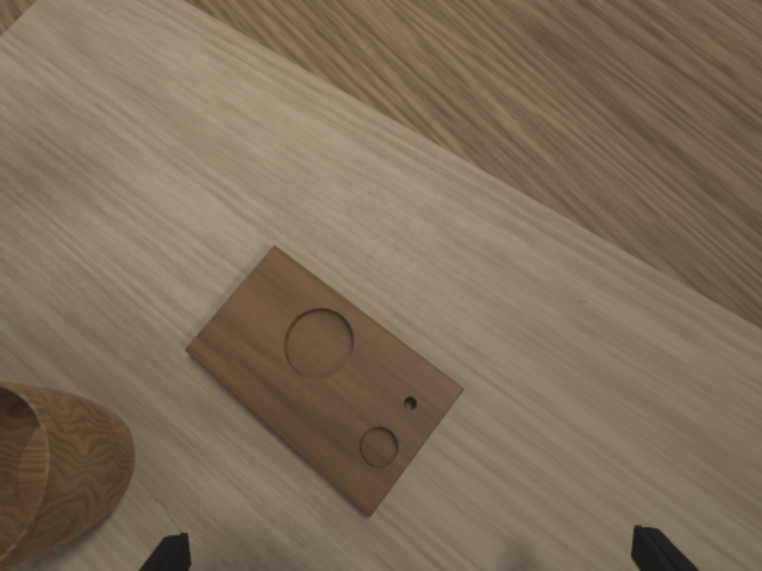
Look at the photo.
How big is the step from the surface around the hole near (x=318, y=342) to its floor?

0.2 inches

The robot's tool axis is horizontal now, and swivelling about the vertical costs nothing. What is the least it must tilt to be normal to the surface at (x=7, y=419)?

9°

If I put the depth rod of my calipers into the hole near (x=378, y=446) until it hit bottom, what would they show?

0.2 inches

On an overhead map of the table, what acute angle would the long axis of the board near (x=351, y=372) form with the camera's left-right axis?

38°

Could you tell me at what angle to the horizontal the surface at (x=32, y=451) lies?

0°

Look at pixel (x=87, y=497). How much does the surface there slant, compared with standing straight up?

4°

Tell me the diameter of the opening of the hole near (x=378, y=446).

0.6 inches

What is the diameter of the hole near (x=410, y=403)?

0.2 inches

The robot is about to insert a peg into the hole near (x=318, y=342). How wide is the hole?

1.2 inches

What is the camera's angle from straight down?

18°

